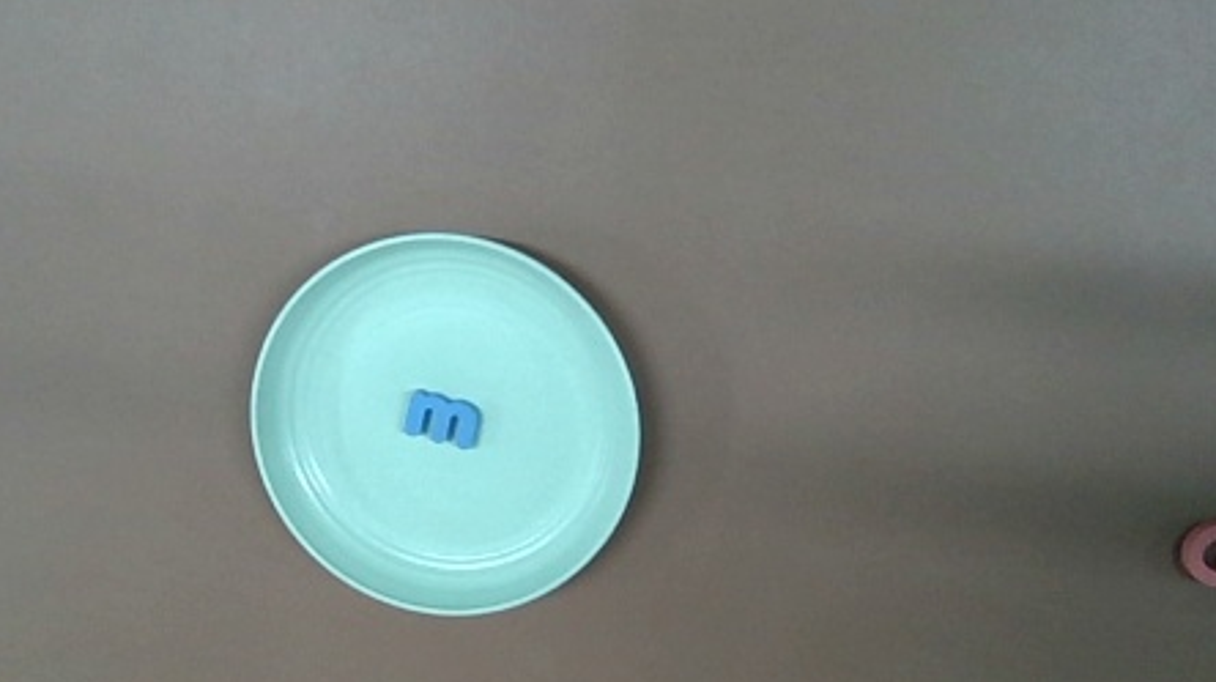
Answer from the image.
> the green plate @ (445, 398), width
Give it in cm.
19.9 centimeters.
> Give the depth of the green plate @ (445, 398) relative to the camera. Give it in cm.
54.8 centimeters.
